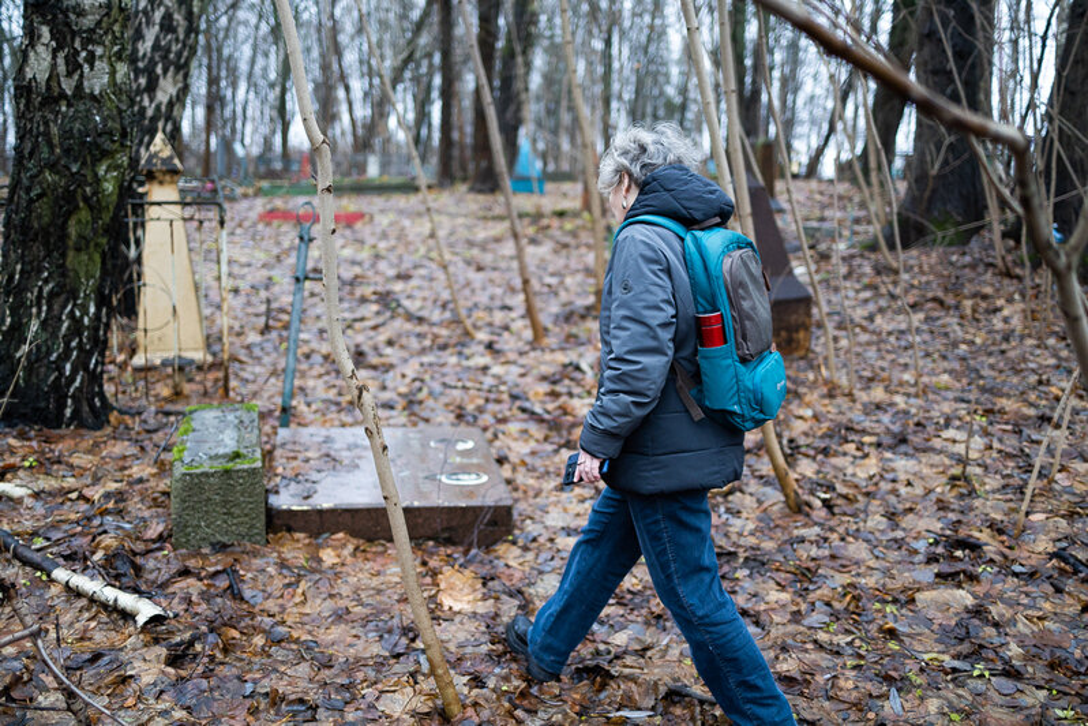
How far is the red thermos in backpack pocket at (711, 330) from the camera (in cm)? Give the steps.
Edge pixels: (708, 313), (713, 348)
Actual size ≈ 9.9 cm
Apparent size = √((713 - 708)² + (348 - 313)²) = 35 px
Focal length ≈ 810 px
Depth = focal length × actual size / apparent size = 810 × 9.9 / 35 = 229.1 cm
